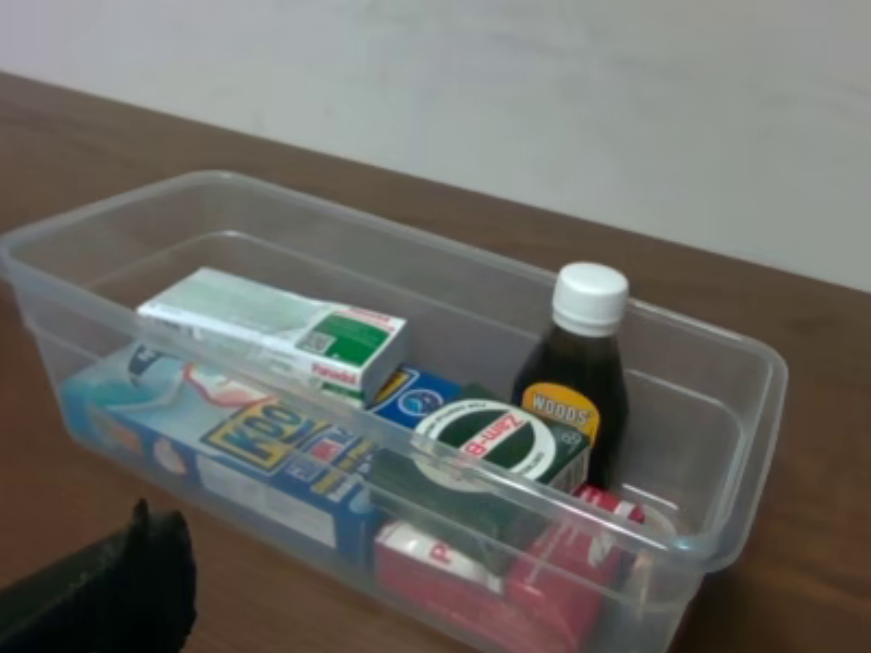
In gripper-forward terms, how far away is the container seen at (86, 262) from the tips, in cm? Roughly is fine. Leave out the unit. 24
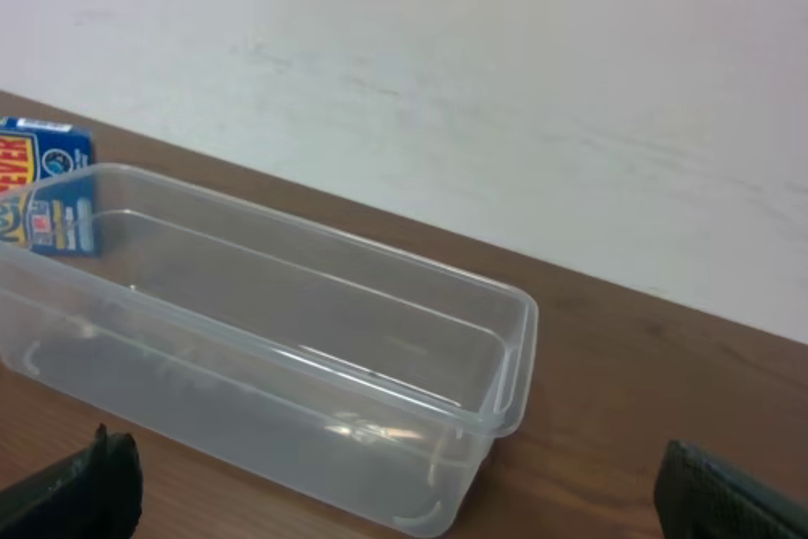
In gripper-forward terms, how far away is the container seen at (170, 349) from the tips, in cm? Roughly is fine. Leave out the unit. 15
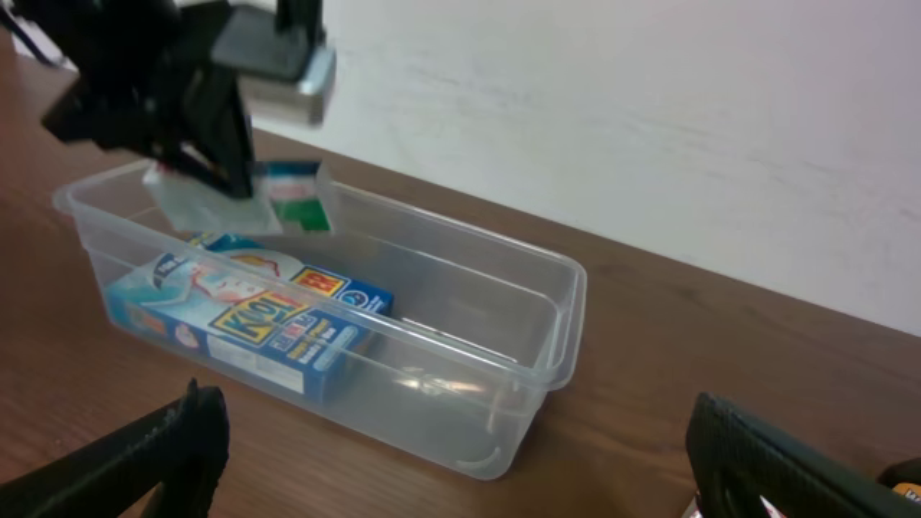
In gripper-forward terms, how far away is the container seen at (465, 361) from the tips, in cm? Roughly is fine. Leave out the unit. 11
